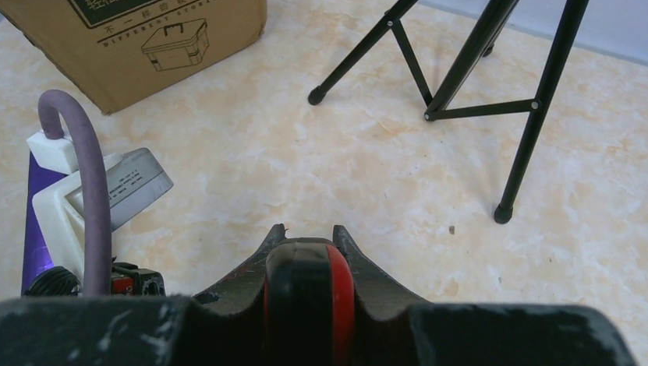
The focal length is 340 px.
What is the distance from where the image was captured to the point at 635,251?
399 mm

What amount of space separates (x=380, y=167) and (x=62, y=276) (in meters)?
0.34

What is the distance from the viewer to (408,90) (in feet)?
1.54

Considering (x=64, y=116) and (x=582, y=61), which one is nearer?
(x=64, y=116)

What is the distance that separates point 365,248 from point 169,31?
1.089 ft

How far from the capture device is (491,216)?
404 millimetres

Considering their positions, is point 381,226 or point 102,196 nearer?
point 102,196

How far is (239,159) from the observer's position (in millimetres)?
411

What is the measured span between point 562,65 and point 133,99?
1.499 ft

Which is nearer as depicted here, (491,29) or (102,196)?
(102,196)

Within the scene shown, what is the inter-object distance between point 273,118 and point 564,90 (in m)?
0.42

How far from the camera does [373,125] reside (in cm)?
44.3

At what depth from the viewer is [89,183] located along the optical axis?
0.10 m

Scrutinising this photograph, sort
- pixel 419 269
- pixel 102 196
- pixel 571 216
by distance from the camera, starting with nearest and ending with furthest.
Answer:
pixel 102 196 < pixel 419 269 < pixel 571 216

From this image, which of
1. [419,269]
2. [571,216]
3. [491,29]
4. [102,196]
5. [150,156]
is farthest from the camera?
[571,216]

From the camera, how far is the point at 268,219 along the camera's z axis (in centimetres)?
38.3

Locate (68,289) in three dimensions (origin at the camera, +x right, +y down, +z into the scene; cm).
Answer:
(-10.0, 4.2, 13.0)

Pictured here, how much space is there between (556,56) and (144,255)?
0.42 m

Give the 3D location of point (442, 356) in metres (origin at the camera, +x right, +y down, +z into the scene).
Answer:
(0.011, 0.016, 0.031)

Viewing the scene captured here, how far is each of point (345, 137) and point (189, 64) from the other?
223mm

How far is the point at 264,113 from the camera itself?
1.440 feet

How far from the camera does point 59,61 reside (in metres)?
0.33

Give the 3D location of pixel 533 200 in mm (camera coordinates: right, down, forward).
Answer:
(260, 22, 416)
